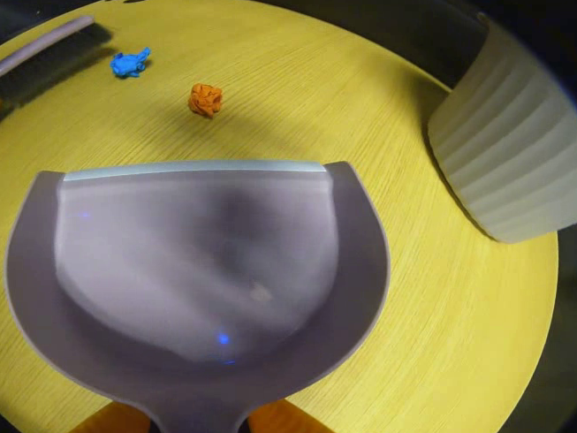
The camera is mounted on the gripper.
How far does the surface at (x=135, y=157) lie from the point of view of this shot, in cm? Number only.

18.0

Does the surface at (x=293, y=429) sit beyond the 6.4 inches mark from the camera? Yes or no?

no

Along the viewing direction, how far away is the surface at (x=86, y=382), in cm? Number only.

7.2

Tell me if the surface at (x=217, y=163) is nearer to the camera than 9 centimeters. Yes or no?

no

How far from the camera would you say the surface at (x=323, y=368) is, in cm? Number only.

10.6

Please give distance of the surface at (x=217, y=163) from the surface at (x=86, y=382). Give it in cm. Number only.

15.6

